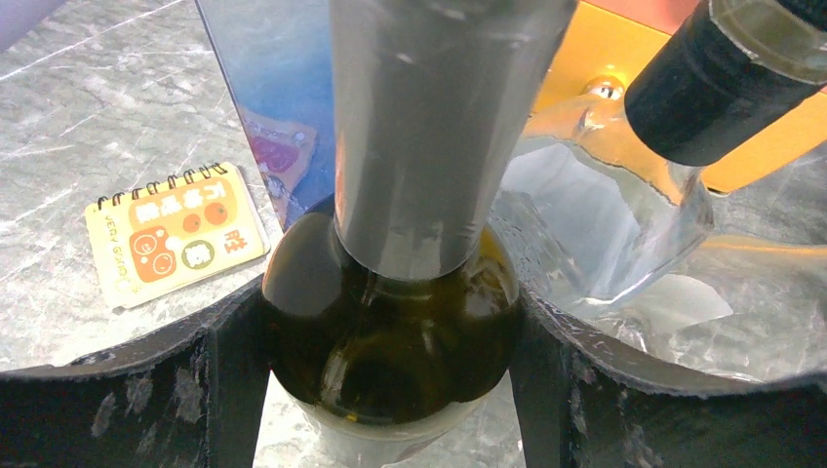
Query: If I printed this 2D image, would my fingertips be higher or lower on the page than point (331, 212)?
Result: Lower.
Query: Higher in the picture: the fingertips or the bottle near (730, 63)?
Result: The bottle near (730, 63).
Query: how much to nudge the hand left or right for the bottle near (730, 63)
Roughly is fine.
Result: 67 millimetres to the right.
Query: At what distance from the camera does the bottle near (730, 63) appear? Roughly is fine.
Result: 80 millimetres.
